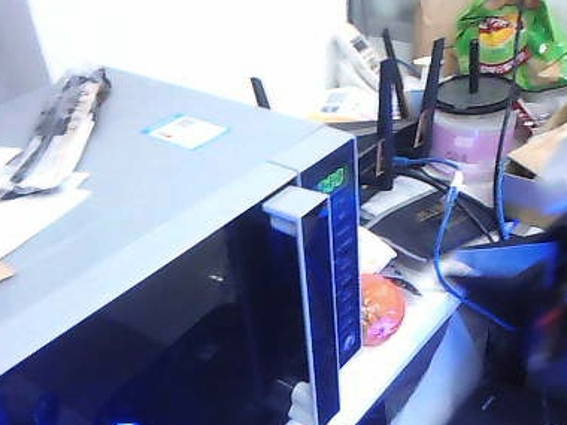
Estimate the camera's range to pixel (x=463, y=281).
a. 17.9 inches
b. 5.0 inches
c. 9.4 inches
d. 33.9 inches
a
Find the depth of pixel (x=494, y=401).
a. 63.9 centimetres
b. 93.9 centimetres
b
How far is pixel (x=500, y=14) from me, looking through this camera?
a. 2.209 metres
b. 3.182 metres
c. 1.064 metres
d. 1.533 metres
c
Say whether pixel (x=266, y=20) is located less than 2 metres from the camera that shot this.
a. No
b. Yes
b
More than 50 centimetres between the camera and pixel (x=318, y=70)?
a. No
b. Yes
b
